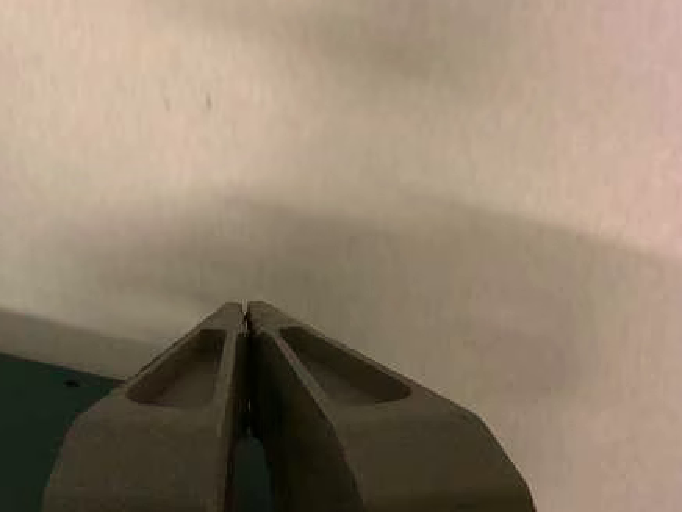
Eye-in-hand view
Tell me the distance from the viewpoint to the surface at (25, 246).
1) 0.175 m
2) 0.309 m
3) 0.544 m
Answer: 1)
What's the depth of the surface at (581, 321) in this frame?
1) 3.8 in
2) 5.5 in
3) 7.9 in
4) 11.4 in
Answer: 3)
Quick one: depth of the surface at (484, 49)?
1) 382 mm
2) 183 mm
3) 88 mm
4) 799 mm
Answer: 2)
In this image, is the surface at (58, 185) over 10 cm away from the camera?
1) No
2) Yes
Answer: 2)
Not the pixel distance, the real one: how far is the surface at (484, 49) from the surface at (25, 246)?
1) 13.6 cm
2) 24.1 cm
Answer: 1)
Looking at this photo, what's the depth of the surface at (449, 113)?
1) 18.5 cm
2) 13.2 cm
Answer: 1)
